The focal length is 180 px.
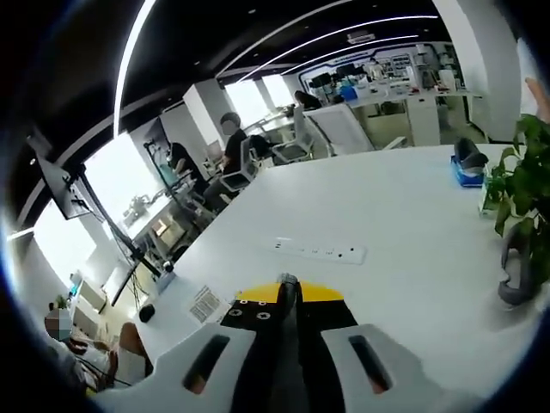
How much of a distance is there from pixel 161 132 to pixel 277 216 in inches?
63.10

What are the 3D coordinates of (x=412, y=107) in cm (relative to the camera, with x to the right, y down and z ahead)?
(161.6, -117.6, 163.2)

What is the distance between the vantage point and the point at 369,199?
1.763 ft

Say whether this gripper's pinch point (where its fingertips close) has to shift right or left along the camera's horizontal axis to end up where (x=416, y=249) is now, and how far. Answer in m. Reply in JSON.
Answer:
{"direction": "right", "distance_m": 0.289}

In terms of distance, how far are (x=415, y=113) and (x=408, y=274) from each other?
2.34 metres

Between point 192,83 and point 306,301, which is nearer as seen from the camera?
point 306,301

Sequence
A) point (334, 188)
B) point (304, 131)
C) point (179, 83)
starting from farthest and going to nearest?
1. point (179, 83)
2. point (304, 131)
3. point (334, 188)

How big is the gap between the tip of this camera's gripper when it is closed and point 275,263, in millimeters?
380

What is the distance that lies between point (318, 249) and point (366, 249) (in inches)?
5.10

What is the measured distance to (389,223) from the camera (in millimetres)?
422

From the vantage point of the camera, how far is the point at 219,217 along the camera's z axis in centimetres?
89.2

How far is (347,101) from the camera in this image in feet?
8.43

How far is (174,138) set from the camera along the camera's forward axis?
12.959ft

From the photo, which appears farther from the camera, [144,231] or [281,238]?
[144,231]

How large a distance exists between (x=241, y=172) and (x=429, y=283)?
6.834 ft

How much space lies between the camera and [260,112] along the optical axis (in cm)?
518.8

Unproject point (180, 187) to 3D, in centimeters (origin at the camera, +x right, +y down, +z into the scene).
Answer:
(-138.0, -18.1, 214.5)

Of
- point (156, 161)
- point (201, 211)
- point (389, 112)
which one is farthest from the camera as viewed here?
point (389, 112)

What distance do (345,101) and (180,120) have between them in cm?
414.2

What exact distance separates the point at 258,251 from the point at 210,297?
0.707 ft

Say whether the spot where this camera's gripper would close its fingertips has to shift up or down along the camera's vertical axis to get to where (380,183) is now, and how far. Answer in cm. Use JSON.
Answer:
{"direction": "up", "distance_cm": 11.5}

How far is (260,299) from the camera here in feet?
0.28

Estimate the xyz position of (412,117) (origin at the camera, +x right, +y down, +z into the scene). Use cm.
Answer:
(166.3, -108.4, 175.0)

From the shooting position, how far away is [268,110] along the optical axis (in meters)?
5.35

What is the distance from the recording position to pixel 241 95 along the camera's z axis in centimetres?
475.3

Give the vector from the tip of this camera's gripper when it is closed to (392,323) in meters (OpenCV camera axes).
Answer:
(0.183, 0.165, 0.101)

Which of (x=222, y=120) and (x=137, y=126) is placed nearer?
(x=222, y=120)
